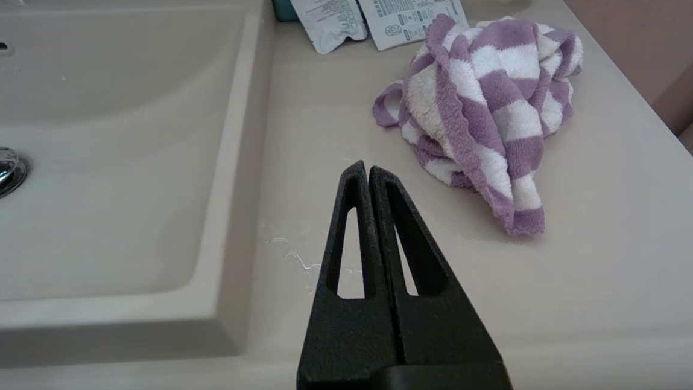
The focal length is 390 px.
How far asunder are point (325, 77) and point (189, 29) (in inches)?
5.57

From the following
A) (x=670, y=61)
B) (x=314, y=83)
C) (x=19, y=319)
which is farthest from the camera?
(x=670, y=61)

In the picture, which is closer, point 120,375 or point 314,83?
point 120,375

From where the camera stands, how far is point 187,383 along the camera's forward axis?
234mm

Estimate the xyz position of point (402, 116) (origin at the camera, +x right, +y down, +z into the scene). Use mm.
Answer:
(48, -68, 337)

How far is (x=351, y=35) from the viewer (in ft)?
1.342

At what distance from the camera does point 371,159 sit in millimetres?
340

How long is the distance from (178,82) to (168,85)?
0.039 ft

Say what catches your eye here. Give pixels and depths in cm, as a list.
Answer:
- cream counter (317, 125): 36.6 cm
- sink basin (93, 93): 42.3 cm

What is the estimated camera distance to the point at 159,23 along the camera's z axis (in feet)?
1.240

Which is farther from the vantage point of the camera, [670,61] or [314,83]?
[670,61]

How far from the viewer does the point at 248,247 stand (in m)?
0.275

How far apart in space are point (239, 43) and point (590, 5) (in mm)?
449

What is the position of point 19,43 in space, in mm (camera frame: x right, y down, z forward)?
(-340, -157, 394)

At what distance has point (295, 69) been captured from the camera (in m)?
0.419

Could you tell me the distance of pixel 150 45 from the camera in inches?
15.34

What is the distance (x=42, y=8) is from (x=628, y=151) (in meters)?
0.579

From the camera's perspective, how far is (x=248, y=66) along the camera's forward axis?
331 mm
